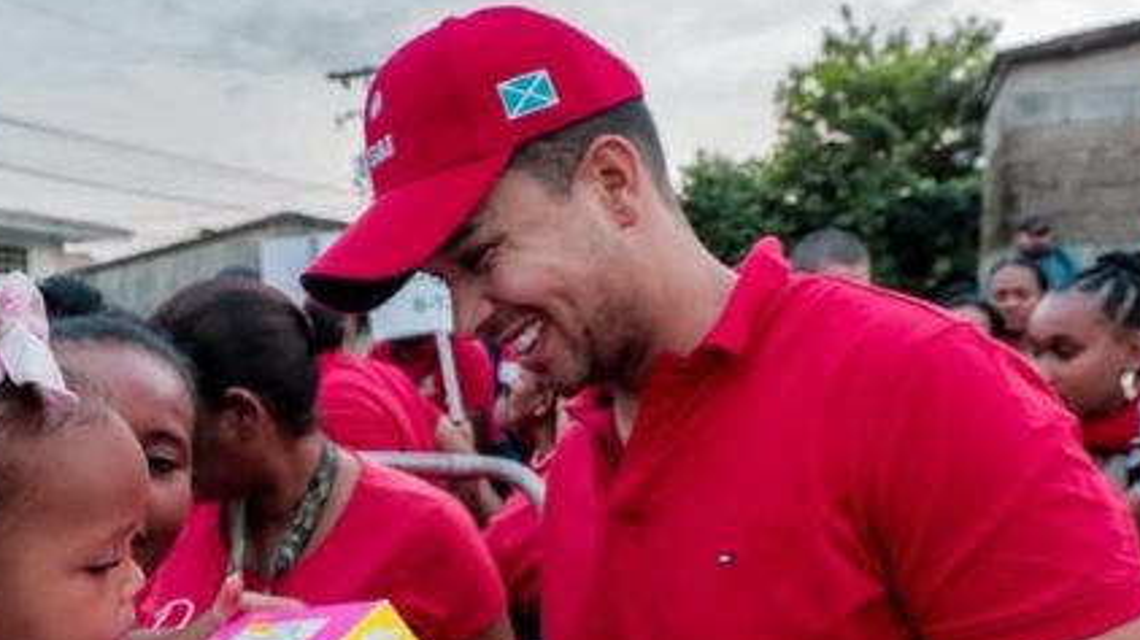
- In this picture, how far from the camera is the red baseball cap at (457, 136)? Roughly is fine.
- 77 centimetres
